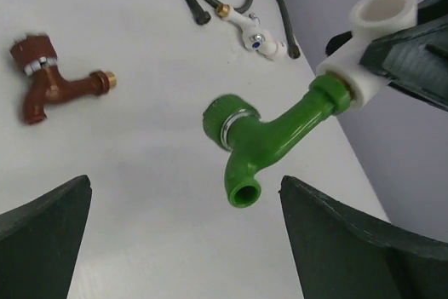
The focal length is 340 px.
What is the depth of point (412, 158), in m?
0.696
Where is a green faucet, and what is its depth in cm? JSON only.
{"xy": [257, 143], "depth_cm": 19.7}
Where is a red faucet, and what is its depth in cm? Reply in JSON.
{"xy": [34, 54], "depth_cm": 30.0}
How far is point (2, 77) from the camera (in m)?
0.304
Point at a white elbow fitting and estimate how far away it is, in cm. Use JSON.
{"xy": [386, 12], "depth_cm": 18.8}
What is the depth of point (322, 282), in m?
0.105
